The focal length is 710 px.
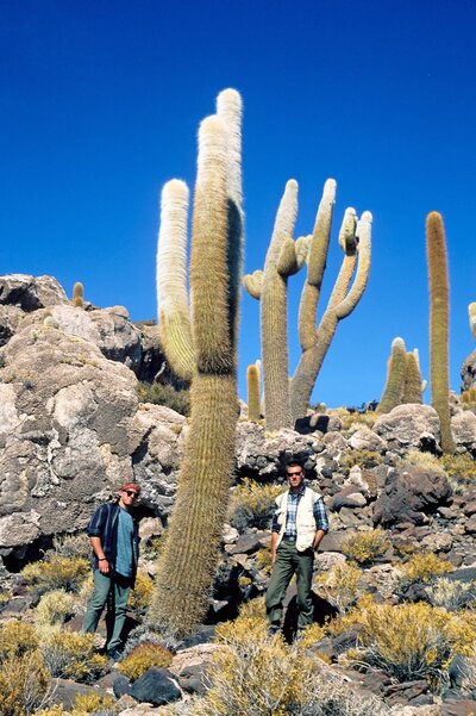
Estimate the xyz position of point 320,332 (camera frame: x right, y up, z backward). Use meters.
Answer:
(2.02, 0.61, -17.38)

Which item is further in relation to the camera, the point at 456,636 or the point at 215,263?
the point at 215,263

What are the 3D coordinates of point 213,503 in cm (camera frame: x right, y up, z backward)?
(-25, -149, -728)

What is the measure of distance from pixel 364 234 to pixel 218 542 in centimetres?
1233

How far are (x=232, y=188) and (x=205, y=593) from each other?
482cm

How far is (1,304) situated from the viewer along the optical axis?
19.5 m

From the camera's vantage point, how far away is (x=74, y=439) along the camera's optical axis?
10156 millimetres

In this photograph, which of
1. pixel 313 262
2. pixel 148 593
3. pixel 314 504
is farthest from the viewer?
pixel 313 262

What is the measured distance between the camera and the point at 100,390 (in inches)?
422

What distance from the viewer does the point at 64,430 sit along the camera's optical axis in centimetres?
1019

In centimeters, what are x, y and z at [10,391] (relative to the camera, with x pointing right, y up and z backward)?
(-339, -50, -1055)

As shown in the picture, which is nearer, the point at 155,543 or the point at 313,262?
the point at 155,543

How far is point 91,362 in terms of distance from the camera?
37.1 feet

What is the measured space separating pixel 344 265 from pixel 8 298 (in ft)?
30.4

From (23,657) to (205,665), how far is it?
53.8 inches

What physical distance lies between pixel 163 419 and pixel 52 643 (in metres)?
5.72

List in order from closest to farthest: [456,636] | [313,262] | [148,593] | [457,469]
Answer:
[456,636] < [148,593] < [457,469] < [313,262]

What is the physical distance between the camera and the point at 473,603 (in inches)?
263

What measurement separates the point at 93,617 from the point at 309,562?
6.79ft

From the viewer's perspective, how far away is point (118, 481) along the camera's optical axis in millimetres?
10078

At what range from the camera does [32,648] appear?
5.48 m

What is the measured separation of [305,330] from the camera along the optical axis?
17500 millimetres

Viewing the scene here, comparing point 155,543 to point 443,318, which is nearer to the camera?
point 155,543
